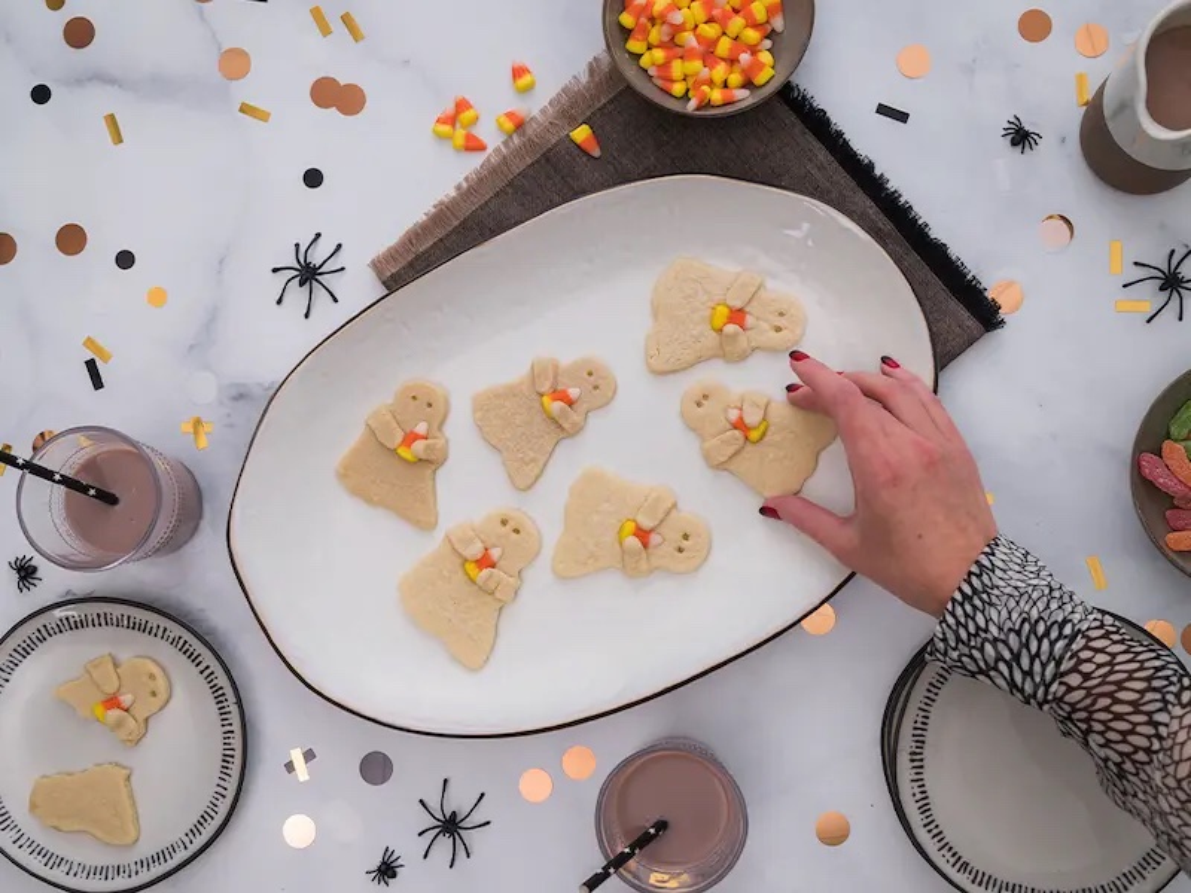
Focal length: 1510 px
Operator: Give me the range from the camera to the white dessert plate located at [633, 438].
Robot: 86.6 cm
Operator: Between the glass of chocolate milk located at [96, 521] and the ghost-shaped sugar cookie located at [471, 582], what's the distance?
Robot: 21.7 cm
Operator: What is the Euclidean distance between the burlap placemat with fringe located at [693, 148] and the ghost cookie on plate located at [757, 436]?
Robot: 17.2 cm
